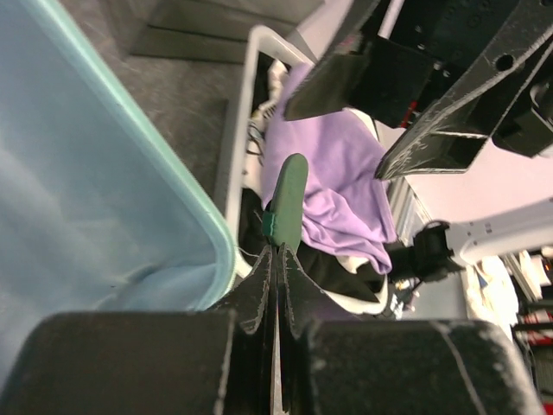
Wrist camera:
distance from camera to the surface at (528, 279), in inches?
49.0 in
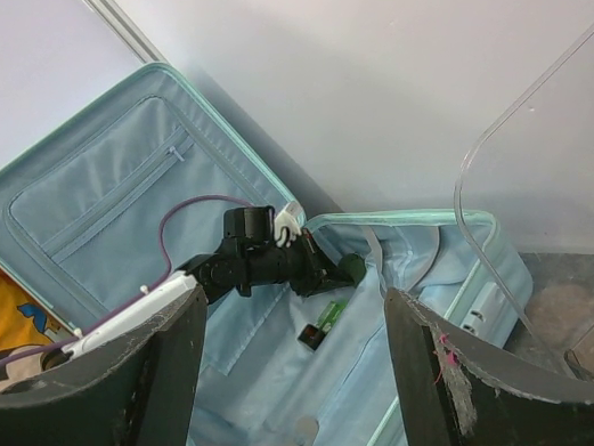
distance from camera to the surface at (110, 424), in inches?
2.9 in
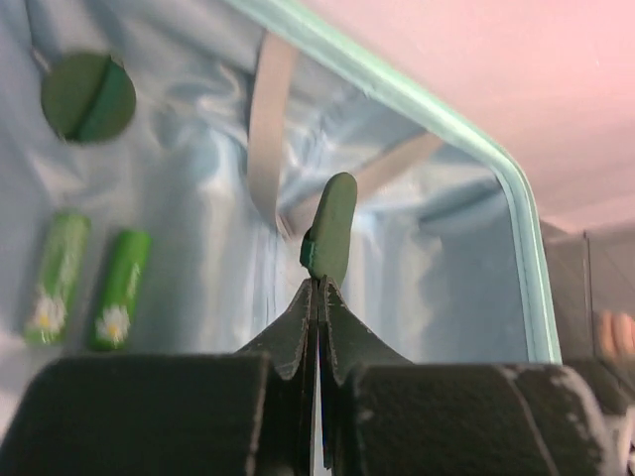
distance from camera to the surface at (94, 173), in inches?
8.9 in
